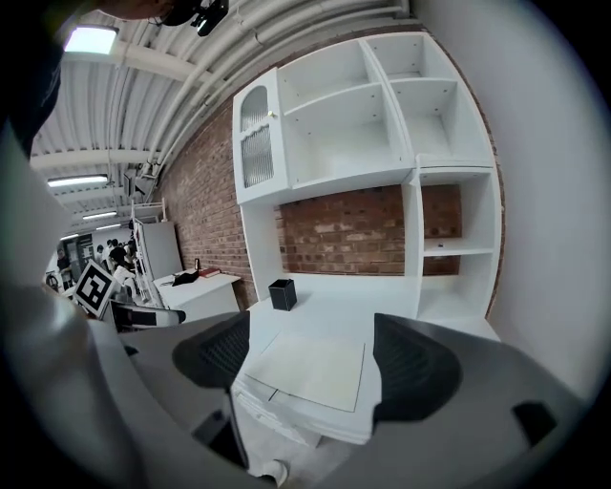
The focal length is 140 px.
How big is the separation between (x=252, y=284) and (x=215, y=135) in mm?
1550

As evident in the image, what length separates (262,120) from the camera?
0.499 metres

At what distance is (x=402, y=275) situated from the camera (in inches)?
26.78

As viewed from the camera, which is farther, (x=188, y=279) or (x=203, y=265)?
(x=203, y=265)

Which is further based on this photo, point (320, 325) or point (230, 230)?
point (230, 230)

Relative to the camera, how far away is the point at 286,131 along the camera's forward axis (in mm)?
497

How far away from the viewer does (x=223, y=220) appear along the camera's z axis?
1243 millimetres

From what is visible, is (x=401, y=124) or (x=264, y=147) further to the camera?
(x=264, y=147)

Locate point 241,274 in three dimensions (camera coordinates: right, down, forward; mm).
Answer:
(-640, 298, 1267)

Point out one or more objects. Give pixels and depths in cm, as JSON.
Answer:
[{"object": "notebook", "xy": [310, 370], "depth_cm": 31.3}]

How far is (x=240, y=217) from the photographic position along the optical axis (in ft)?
3.700

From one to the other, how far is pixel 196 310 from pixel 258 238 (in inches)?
30.45

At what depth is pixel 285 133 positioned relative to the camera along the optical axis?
49.0 cm

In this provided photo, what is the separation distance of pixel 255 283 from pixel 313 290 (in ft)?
1.046

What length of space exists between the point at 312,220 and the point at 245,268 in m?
0.785

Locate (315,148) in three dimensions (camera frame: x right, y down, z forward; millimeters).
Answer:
(33, -497, 682)

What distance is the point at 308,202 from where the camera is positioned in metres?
0.834

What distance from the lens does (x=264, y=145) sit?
1.719 feet
